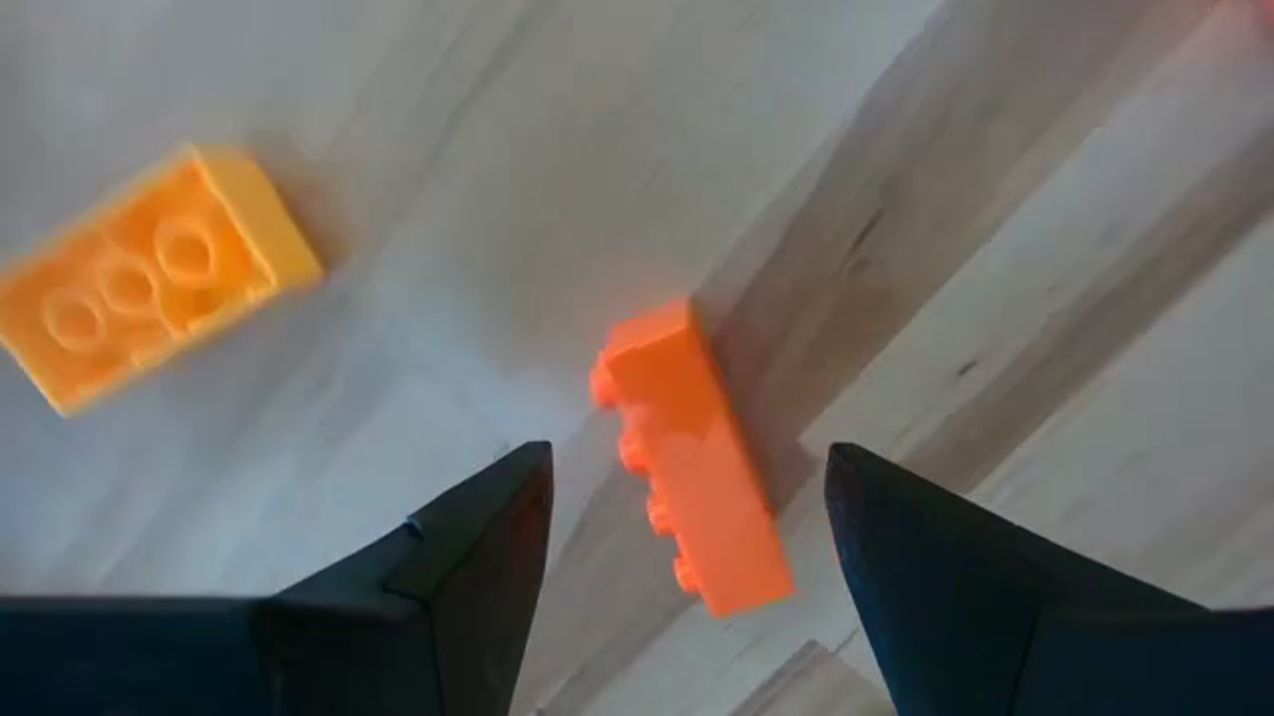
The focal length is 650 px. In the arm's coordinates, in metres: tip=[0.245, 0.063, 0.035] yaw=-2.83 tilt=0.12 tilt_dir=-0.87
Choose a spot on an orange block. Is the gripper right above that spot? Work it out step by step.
Orange block: pixel (184, 255)
Spot straight below the gripper: (697, 427)
Offset right in the image ≈ -0.109 m
Offset up in the image ≈ 0.035 m
Image right, in the arm's axes = (cos(yaw), sin(yaw)) = (cos(-2.83), sin(-2.83)) = (-0.952, -0.307)
Image up, in the arm's axes = (-sin(yaw), cos(yaw)) = (0.307, -0.952)
Move = offset right * image right + offset up * image up = -0.109 * (-0.952, -0.307) + 0.035 * (0.307, -0.952) = (0.115, 0.000) m
Target = tip + move = (0.245, 0.063) + (0.115, 0.000) = (0.360, 0.063) m
Distance to move = sqrt(0.115^2 + 0.000^2) = 0.115 m
Lined up (within 0.02 m)? 0.115 >= 0.02, so no
